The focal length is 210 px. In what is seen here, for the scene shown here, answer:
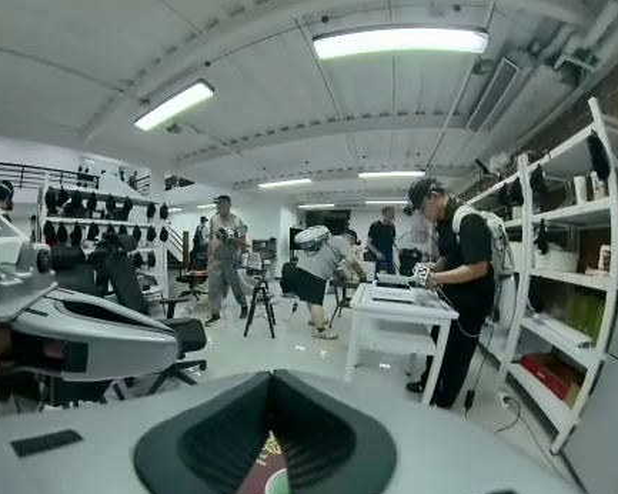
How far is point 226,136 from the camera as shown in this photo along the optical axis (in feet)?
10.476

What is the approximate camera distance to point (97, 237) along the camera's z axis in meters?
2.079

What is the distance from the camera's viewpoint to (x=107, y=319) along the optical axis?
105 mm

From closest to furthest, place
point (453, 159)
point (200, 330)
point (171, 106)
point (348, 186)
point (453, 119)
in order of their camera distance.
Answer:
point (200, 330) < point (171, 106) < point (453, 119) < point (453, 159) < point (348, 186)

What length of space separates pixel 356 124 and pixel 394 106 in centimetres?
57.3

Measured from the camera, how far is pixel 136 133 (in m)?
2.538

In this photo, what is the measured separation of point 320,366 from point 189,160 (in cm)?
419.9

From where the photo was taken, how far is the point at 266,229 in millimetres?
5177

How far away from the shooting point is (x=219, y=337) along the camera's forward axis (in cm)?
220.1

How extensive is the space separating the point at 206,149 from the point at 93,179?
736.1cm

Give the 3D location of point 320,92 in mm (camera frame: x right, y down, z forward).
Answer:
(181, -1802, 2266)

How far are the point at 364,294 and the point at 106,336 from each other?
146.1cm

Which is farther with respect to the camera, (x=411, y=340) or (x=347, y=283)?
(x=347, y=283)

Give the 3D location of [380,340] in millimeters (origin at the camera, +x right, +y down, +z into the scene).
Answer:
(431, 538, 1184)

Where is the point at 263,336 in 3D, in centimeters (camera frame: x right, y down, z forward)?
(-52.7, 106.7, 238.1)

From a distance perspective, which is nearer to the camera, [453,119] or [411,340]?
[411,340]

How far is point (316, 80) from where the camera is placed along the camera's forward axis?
2063 mm

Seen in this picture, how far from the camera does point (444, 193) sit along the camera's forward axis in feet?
4.083

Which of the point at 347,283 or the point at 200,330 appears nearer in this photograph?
the point at 200,330

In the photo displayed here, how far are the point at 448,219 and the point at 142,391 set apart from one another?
7.805ft

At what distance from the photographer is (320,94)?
2316 millimetres

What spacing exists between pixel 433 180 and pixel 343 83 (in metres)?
1.665

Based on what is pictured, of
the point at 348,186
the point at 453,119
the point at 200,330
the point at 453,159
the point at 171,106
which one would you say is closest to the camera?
the point at 200,330
